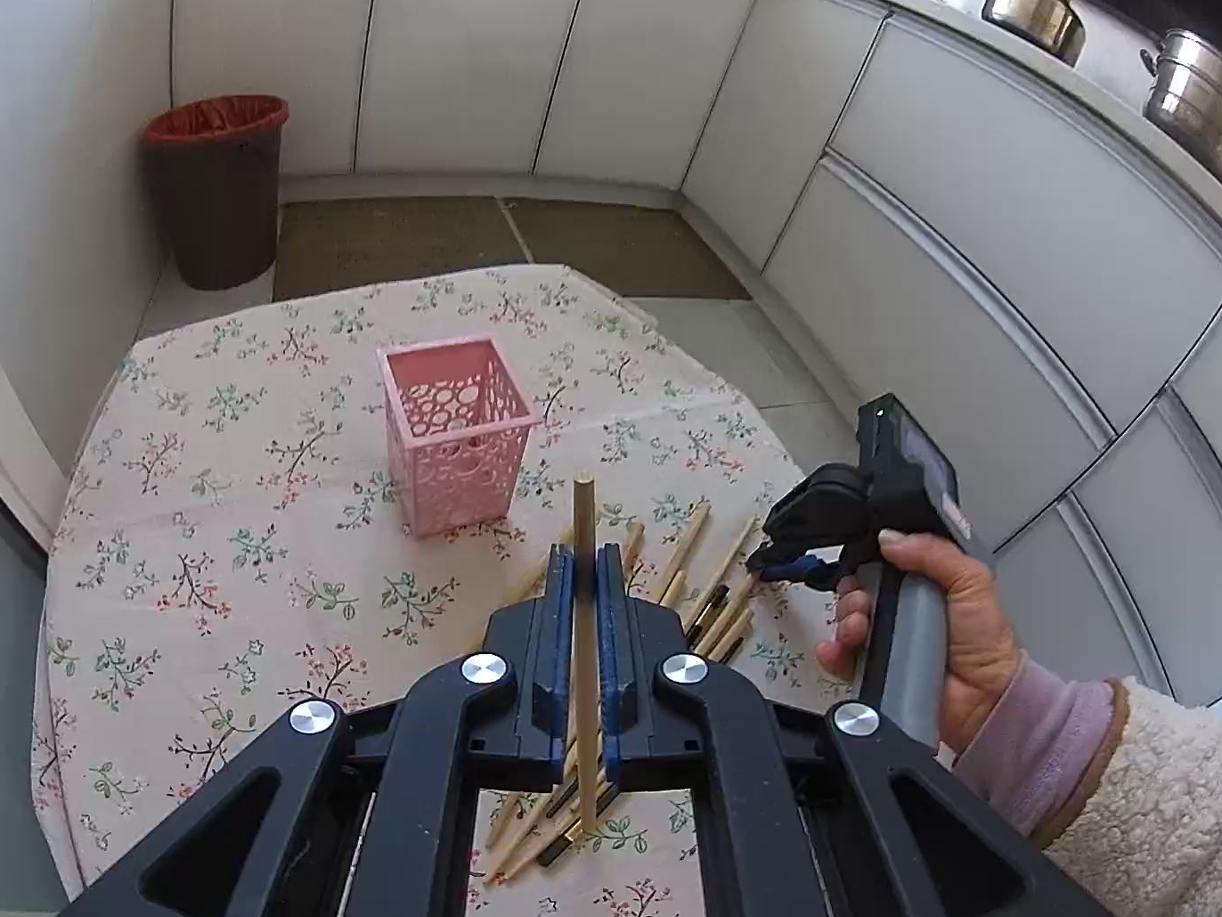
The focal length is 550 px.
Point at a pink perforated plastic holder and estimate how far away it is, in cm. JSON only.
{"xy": [457, 413], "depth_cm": 34.3}
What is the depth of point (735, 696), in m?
0.070
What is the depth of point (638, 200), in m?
1.318
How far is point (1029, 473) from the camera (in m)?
0.601
